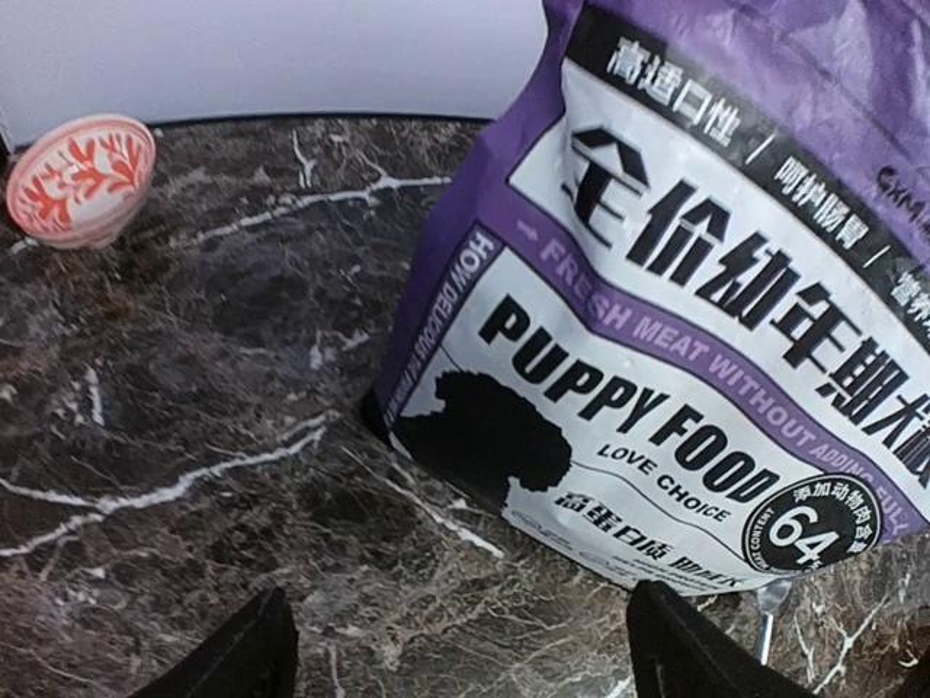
1. How far above or below the gripper's pointing line is the bag located at 660,342 in the wrist camera image?
A) 3.3 centimetres up B) 3.3 centimetres down
A
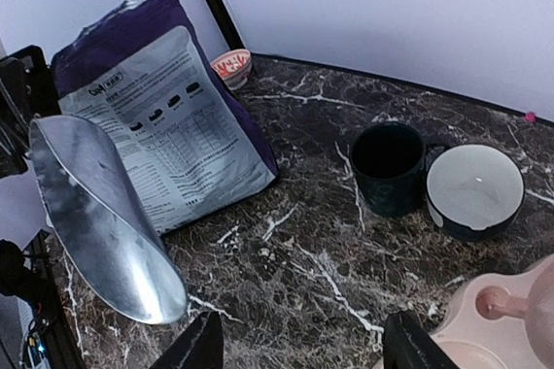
2. How far above or below the gripper's pointing line is the pink double bowl located at 538,329 in the wrist camera image?
A) 16.8 centimetres up B) 16.8 centimetres down
B
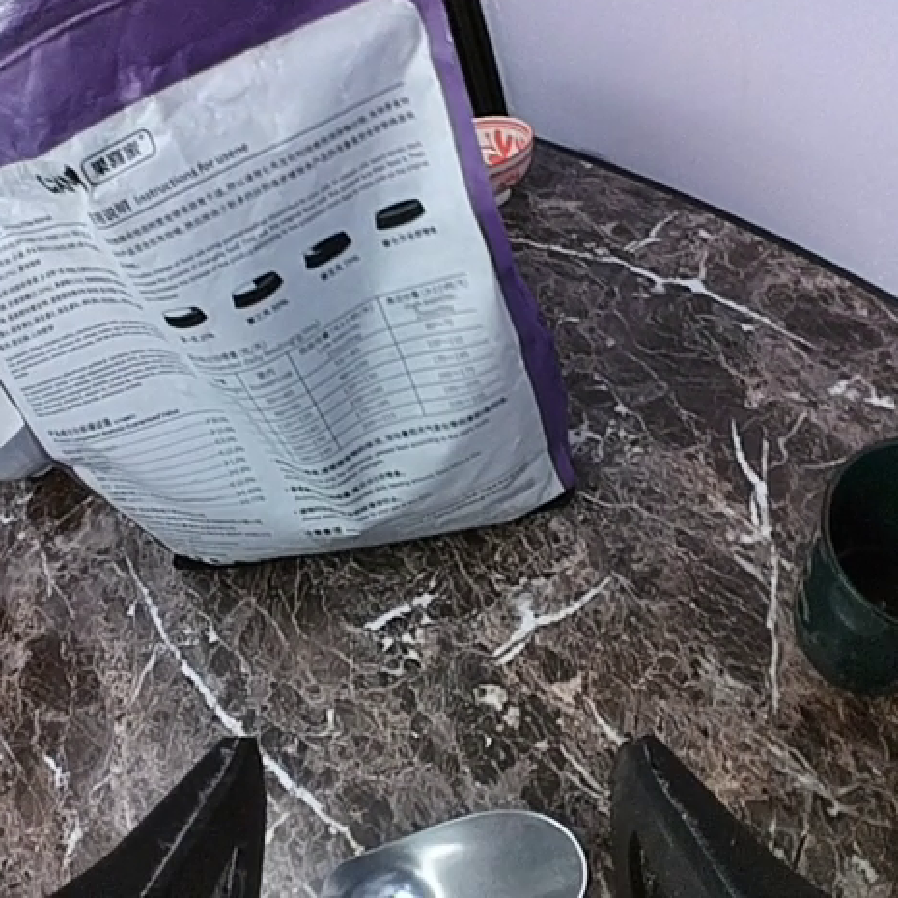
3. How far above or below the gripper's pointing line is the silver metal scoop located at 495,854 in the wrist camera image?
A) 13.8 centimetres up B) 13.8 centimetres down
B
